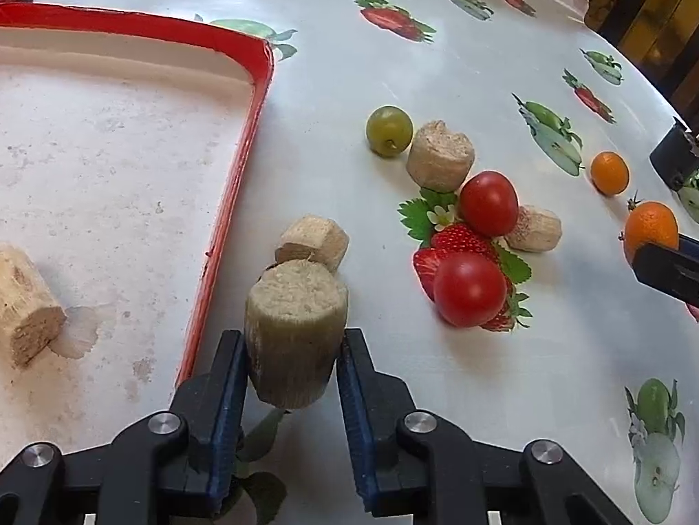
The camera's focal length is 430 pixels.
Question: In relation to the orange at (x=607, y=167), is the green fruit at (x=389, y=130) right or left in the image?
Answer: Left

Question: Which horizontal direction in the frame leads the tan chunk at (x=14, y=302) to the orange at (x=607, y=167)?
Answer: Right

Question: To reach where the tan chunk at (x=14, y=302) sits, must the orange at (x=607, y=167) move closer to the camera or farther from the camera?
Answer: Closer

